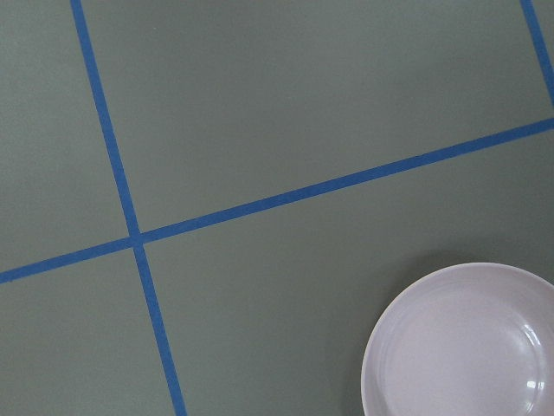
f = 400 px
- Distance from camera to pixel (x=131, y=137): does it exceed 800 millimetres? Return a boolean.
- false
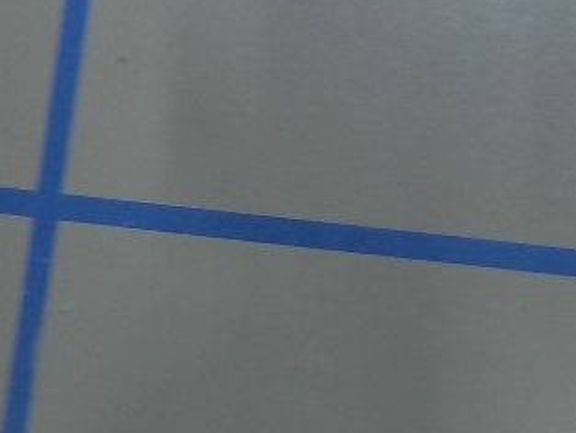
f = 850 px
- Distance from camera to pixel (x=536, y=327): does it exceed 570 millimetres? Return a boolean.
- false
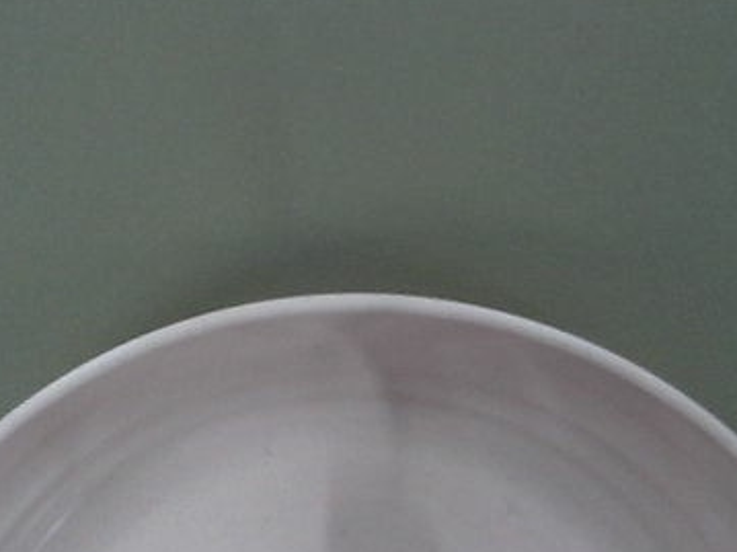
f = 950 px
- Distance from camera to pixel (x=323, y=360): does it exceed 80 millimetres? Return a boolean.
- true
